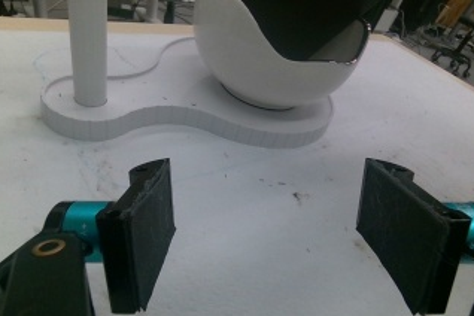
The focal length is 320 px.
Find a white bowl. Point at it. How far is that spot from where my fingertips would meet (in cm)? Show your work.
Where the fingertips would meet: pixel (266, 200), depth ≈ 11.4 cm
White bowl: pixel (276, 82), depth ≈ 23.0 cm
Forward = object depth - fingertip depth = 23.0 - 11.4 = 11.6 cm
Right of the fingertips ≈ 1.7 cm
Down from the fingertips ≈ -7.6 cm
Straight-line distance = √(forward² + right² + down²) = √(11.6² + 1.7² + (-7.6)²) = 14.0 cm
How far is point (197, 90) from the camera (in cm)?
26.4
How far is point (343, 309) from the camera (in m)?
0.170
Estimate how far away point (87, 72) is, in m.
0.198
